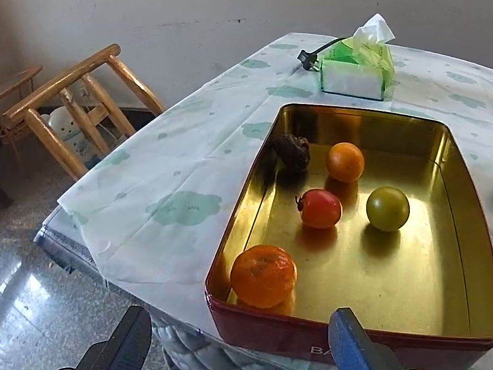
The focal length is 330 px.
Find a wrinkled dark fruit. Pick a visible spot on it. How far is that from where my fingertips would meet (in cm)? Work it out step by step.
Where the fingertips would meet: pixel (238, 311), depth: about 13.1 cm
Wrinkled dark fruit: pixel (289, 147), depth: about 29.1 cm
Forward = object depth - fingertip depth = 29.1 - 13.1 = 16.0 cm
Right of the fingertips: about 4.6 cm
Down from the fingertips: about -10.7 cm
Total distance = sqrt(forward^2 + right^2 + down^2) = sqrt(16.0^2 + 4.6^2 + (-10.7)^2) = 19.8 cm
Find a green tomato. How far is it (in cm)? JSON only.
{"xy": [386, 202], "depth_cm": 23.2}
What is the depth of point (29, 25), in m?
1.53
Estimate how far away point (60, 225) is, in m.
0.31
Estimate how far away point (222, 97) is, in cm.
45.9
